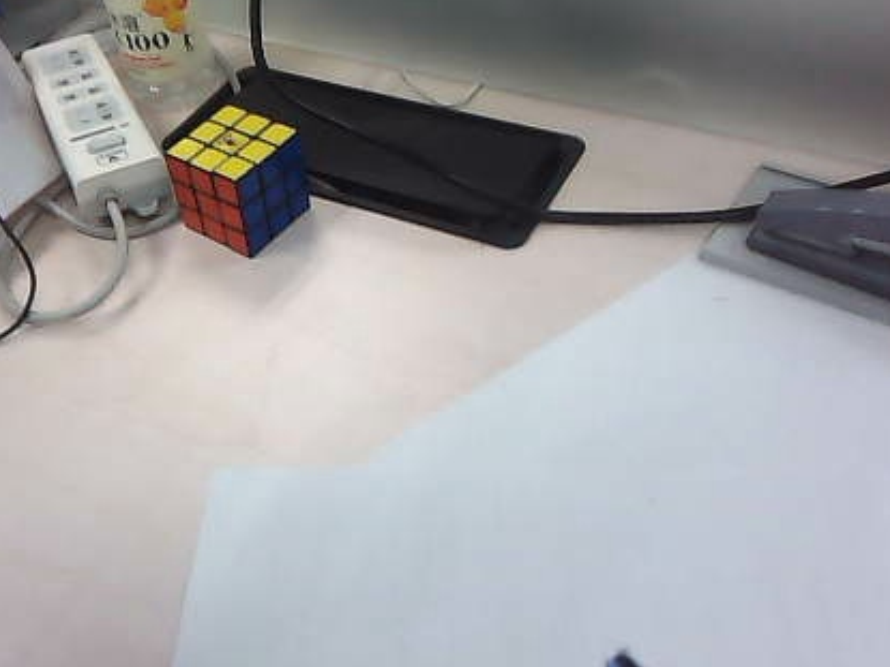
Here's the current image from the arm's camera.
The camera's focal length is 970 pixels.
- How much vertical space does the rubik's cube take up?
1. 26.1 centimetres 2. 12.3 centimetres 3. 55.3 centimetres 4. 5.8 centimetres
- 4
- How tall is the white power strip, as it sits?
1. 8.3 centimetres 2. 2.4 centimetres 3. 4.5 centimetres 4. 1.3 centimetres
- 3
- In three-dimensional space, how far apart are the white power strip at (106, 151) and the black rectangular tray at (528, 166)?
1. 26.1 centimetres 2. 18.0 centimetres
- 1
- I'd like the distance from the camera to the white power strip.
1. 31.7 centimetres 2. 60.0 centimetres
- 2
